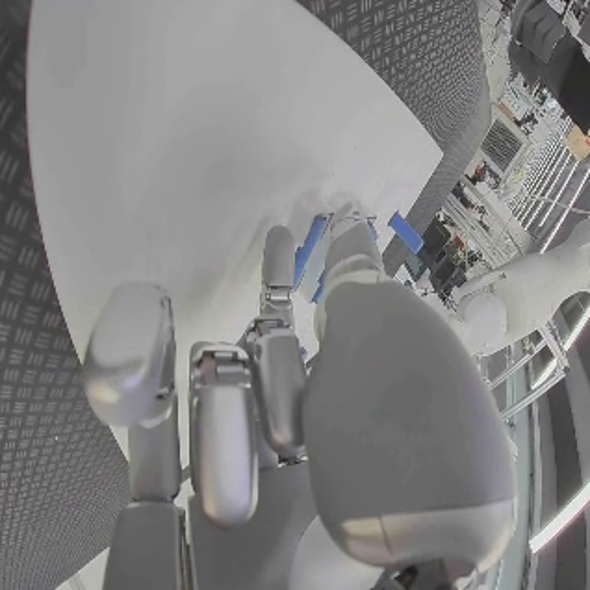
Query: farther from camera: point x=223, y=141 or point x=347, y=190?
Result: point x=347, y=190
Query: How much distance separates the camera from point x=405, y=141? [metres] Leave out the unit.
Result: 0.180
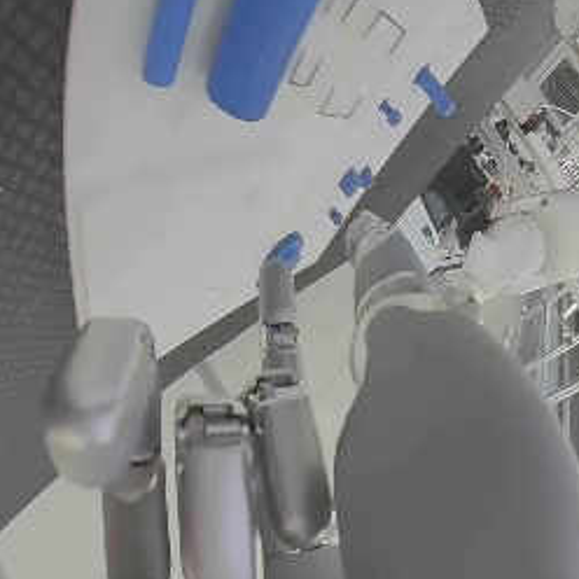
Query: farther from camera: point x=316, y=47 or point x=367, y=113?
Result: point x=367, y=113
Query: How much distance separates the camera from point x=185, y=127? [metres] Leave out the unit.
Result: 0.158
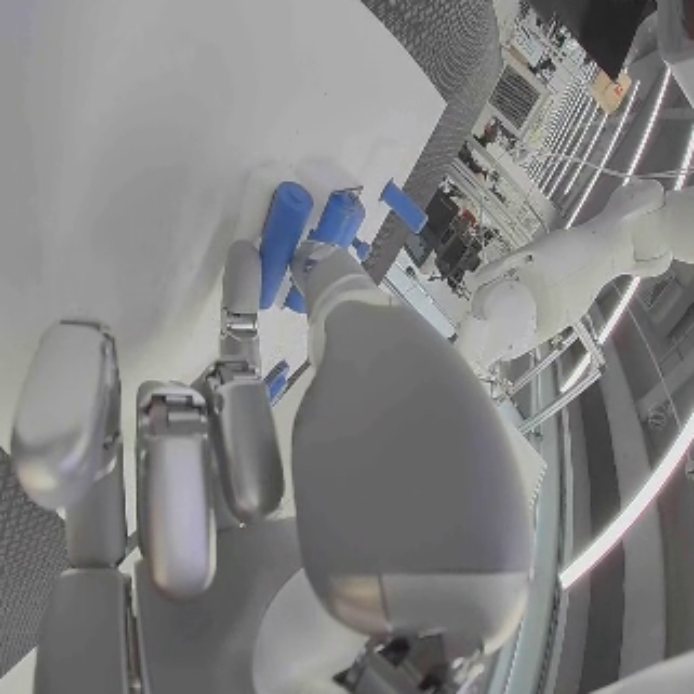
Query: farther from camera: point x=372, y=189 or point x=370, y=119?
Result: point x=372, y=189
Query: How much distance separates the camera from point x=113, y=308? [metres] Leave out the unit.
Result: 0.074
